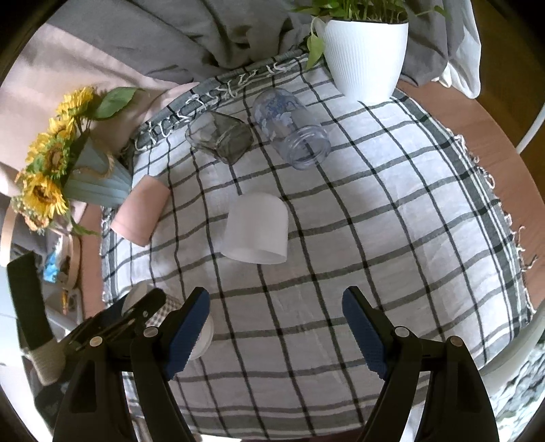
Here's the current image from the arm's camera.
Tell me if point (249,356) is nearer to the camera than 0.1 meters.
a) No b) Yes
a)
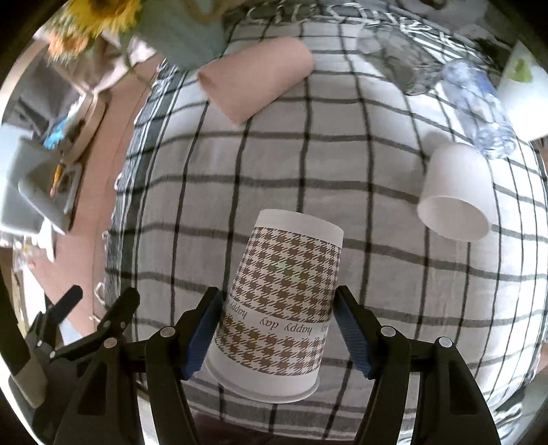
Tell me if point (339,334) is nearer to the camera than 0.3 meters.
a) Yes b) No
a)
